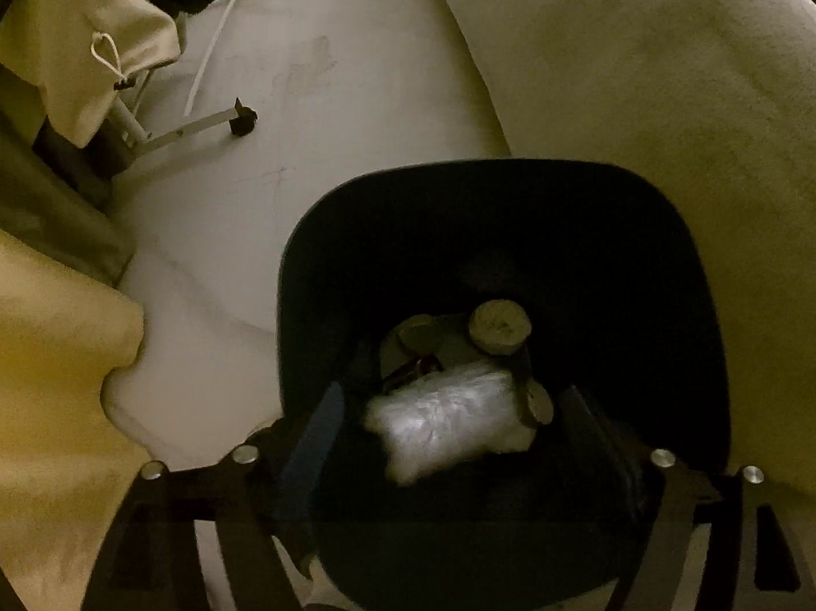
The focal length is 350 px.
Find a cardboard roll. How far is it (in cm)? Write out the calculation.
Position in the image: (501, 325)
Opposite edges: (478, 348), (520, 306)
Apparent size = sqrt((520 - 478)^2 + (348 - 306)^2) = 59 px
Physical size: about 6.5 cm
Distance = focal length * physical size / apparent size = 350 * 6.5 / 59 = 38.6 cm
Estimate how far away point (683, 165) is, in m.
0.154
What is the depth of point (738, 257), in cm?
13.1
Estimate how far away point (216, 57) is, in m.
0.515
